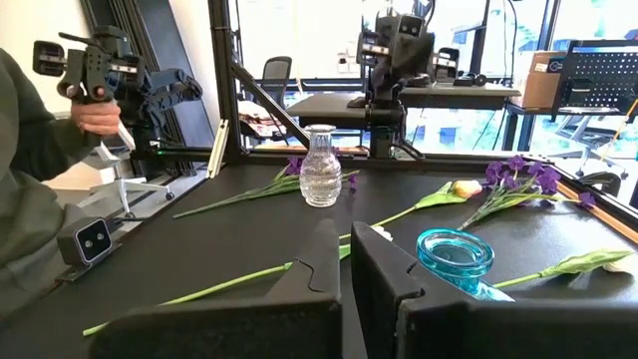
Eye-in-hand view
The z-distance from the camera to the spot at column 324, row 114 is 1161 mm.
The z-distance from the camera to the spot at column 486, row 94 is 1070 mm.
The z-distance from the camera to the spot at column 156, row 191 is 2827 mm.
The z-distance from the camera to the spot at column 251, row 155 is 798 mm.
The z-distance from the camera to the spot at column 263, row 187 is 620 mm.
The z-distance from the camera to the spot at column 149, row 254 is 422 mm.
